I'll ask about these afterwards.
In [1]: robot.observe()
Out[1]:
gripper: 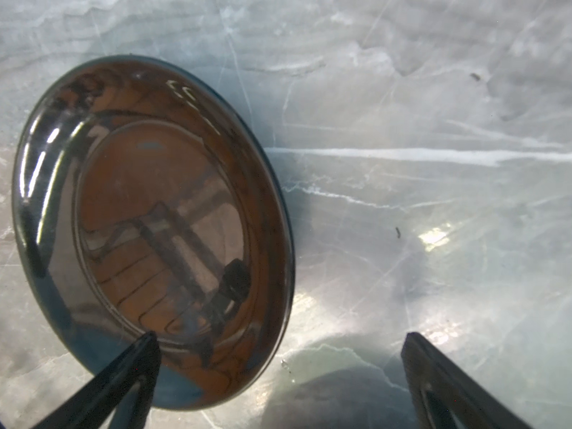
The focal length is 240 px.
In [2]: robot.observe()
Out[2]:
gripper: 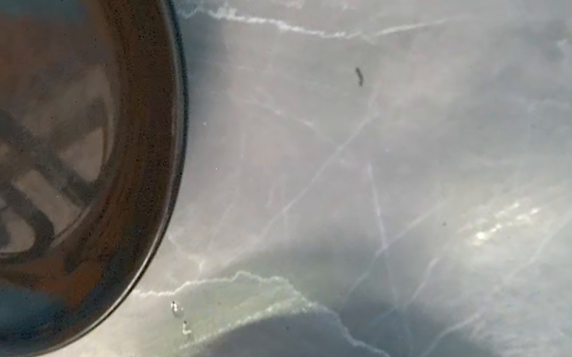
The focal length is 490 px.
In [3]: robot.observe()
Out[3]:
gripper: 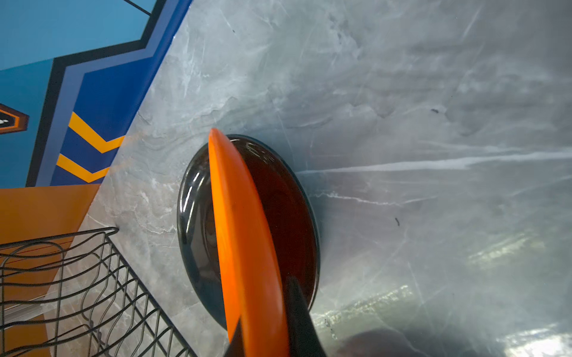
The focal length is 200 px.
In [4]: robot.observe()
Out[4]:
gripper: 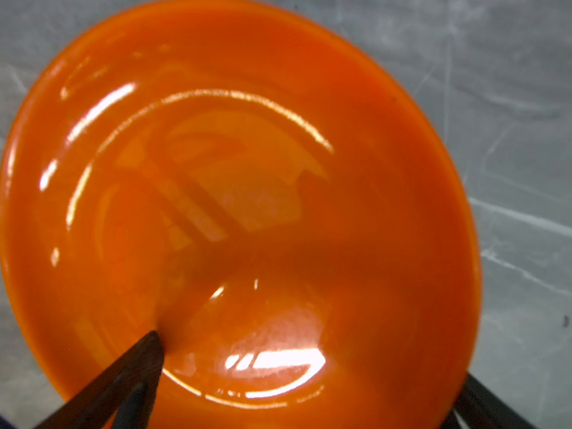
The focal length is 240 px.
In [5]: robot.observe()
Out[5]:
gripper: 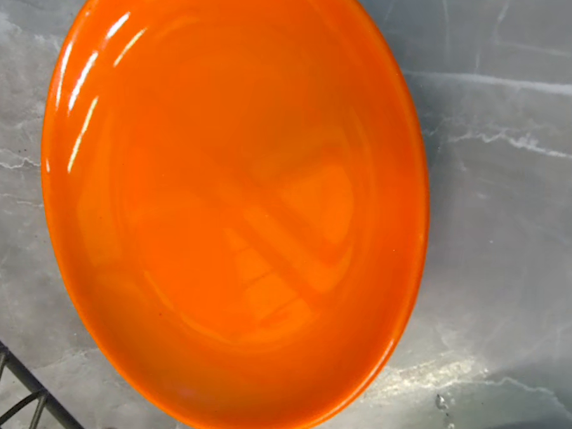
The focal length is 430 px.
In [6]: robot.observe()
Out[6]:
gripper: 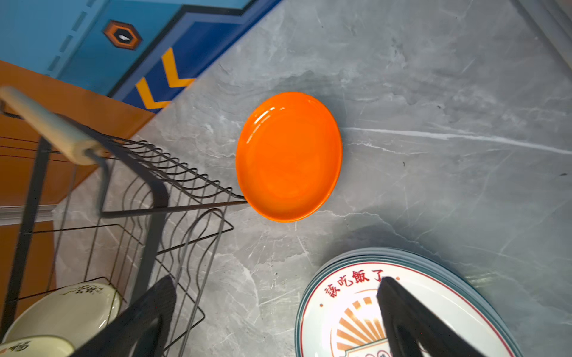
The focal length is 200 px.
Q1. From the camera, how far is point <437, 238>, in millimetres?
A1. 198 mm

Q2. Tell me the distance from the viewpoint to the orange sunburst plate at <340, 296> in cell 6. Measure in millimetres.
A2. 205 mm

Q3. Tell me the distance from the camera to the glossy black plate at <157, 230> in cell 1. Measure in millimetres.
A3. 125 mm

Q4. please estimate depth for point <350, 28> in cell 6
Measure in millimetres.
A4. 253 mm

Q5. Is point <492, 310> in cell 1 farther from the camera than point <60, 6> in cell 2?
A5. nope

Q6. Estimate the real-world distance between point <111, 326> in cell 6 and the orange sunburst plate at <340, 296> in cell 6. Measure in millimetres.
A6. 197 mm

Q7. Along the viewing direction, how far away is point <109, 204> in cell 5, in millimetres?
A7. 179 mm

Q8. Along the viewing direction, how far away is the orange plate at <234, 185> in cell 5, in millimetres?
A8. 156 mm

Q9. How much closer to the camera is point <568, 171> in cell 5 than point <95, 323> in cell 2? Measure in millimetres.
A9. 22 mm

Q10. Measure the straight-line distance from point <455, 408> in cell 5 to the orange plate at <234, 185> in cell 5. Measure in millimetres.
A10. 107 mm

